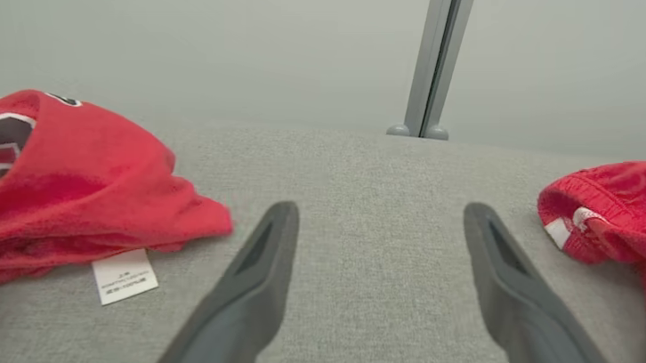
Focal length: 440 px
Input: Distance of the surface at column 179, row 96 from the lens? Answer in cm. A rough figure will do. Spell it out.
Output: Seventy-two centimetres.
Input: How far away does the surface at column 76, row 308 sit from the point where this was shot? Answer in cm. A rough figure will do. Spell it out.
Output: Twenty-two centimetres.
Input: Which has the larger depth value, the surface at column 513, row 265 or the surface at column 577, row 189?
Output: The surface at column 577, row 189.
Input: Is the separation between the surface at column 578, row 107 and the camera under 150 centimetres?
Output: Yep.
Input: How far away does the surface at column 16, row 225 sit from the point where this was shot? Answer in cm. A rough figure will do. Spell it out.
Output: Twenty-two centimetres.
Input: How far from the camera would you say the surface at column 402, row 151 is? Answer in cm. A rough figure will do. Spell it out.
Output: Forty centimetres.
